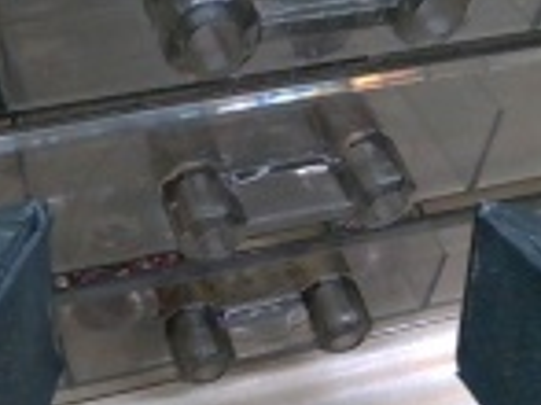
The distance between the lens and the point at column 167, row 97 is 0.10 metres.
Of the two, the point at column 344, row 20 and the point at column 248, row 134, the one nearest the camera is the point at column 344, row 20.
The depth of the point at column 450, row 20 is 0.09 metres.
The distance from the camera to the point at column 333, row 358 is 0.16 metres.
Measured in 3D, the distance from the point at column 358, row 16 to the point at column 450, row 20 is 0.01 metres.
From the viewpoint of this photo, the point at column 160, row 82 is 0.10 metres away.
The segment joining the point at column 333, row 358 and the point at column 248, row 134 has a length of 0.07 metres.
